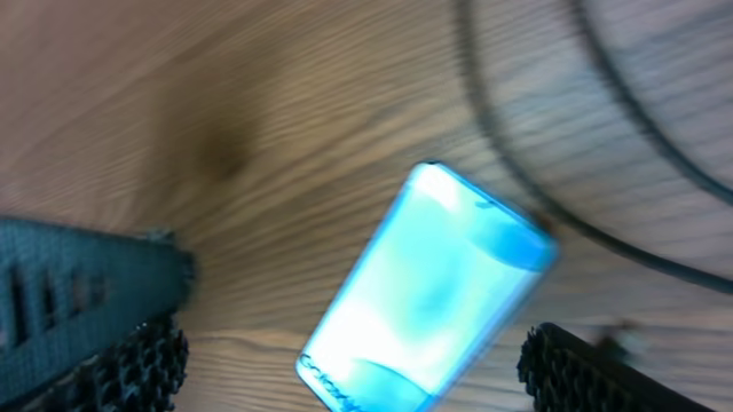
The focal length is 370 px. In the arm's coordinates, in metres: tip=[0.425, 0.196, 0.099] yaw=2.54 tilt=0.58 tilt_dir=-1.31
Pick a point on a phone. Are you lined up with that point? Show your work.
Phone: at (456, 258)
Spot straight below the gripper: (452, 265)
Offset right in the image ≈ 0.001 m
Offset up in the image ≈ 0.003 m
Image right, in the arm's axes = (cos(yaw), sin(yaw)) = (cos(2.54), sin(2.54)) = (-0.824, 0.566)
Image up, in the arm's axes = (-sin(yaw), cos(yaw)) = (-0.566, -0.824)
Move = offset right × image right + offset up × image up = 0.001 × (-0.824, 0.566) + 0.003 × (-0.566, -0.824) = (-0.003, -0.002) m
New position = tip + move = (0.425, 0.196) + (-0.003, -0.002) = (0.422, 0.194) m
Distance to move = √((-0.003)² + (-0.002)²) = 0.004 m
Lined up (within 0.02 m)? 0.004 < 0.02, so yes
